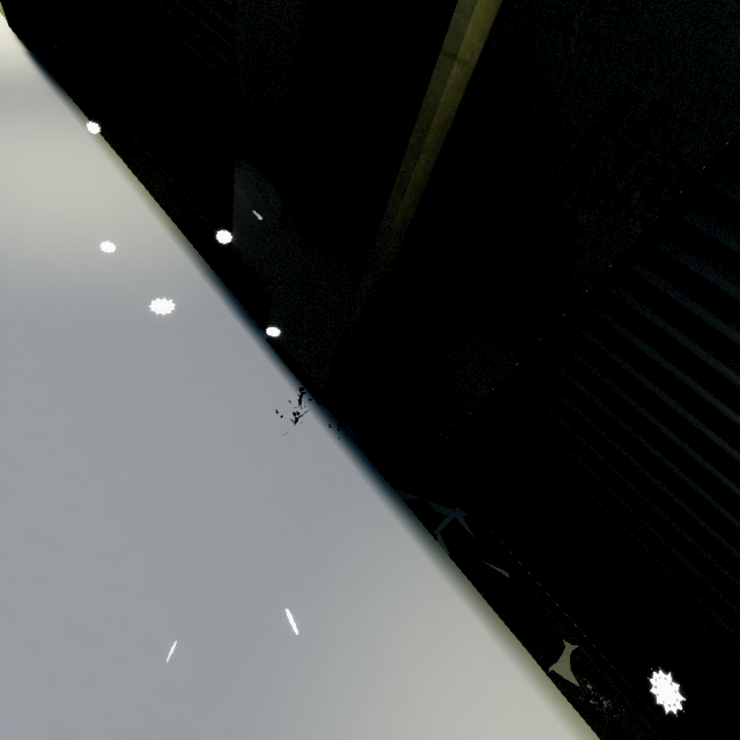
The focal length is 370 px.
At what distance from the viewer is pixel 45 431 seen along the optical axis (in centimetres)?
271

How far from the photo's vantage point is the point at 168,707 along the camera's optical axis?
6.72 ft

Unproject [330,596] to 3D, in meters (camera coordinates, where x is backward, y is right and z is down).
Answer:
(-2.60, -0.28, 1.59)

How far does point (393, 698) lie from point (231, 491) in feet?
5.71

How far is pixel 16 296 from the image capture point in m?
3.29

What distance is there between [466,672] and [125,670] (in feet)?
7.02

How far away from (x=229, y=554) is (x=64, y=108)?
6.72m

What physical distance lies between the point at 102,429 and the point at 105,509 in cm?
63

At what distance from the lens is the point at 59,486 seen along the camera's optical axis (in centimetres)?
253

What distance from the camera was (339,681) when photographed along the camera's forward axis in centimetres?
233

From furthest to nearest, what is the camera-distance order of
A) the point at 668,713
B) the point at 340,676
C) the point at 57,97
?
the point at 57,97 > the point at 668,713 > the point at 340,676

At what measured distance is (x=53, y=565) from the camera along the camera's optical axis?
2277mm

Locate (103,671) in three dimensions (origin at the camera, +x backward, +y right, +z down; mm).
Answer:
(-2062, -1486, 1679)

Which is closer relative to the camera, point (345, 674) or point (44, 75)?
point (345, 674)

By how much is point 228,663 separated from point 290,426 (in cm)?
167

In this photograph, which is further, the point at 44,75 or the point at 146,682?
the point at 44,75

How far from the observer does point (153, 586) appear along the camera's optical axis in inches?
92.4

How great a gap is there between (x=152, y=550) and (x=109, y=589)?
0.92 feet

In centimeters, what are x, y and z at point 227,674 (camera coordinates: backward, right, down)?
(-220, -85, 181)

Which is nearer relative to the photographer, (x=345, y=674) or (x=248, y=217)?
(x=345, y=674)

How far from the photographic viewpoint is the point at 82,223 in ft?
13.3

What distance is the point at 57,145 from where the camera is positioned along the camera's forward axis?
4.77m

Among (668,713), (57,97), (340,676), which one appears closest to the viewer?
(340,676)
